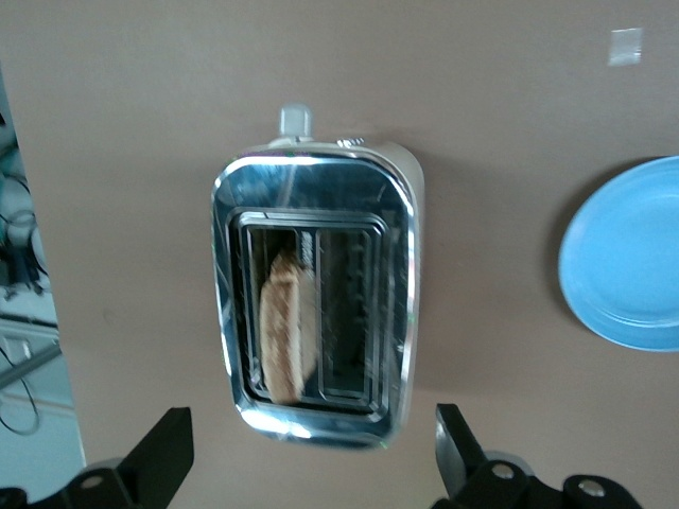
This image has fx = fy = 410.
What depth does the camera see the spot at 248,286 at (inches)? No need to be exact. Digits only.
12

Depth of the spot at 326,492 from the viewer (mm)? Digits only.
603

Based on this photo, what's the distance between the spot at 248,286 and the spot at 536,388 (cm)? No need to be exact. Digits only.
37

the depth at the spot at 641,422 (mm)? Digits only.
472

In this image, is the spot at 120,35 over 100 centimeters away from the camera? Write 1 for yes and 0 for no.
0

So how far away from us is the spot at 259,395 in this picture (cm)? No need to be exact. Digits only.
34

